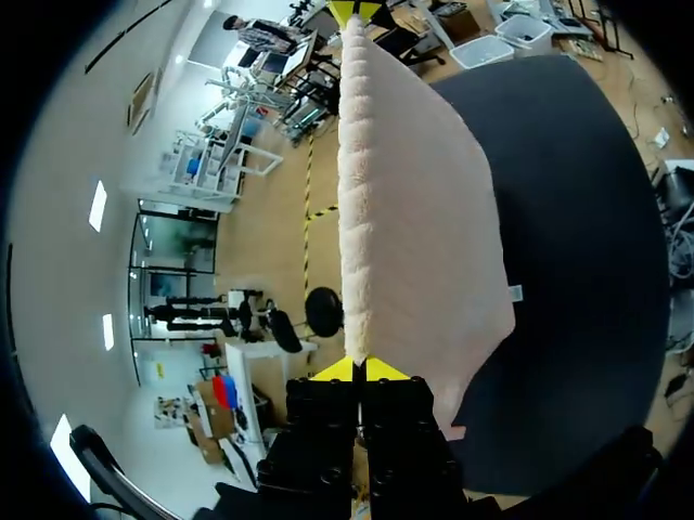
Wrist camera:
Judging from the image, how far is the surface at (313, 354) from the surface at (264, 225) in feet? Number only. 5.5
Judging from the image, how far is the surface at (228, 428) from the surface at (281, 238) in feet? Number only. 7.0
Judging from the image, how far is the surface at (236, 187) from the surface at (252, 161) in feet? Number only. 1.6
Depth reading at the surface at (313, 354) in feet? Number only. 5.9
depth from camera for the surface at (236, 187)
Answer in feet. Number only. 10.6
